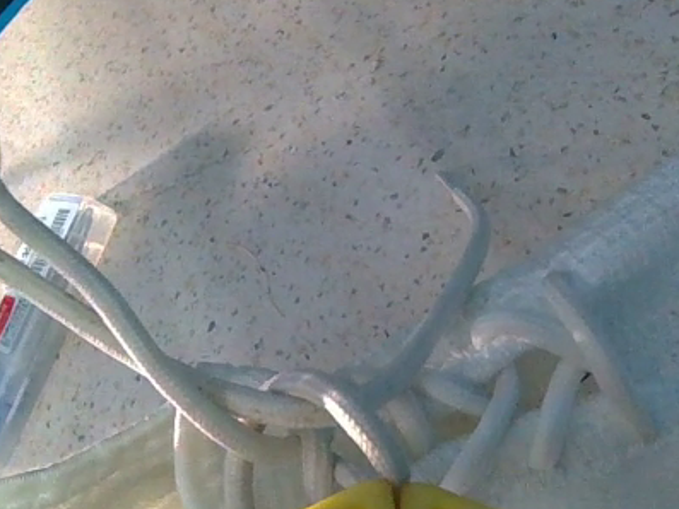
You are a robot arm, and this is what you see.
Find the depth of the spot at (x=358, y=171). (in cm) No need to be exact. around 24 centimeters
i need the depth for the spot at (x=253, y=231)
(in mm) around 263 millimeters
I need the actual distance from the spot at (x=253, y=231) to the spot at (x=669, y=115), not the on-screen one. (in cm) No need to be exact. around 15 centimeters
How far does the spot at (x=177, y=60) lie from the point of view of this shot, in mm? around 352 millimeters
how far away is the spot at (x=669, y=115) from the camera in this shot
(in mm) around 180 millimeters
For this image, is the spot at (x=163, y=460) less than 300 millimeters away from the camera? yes
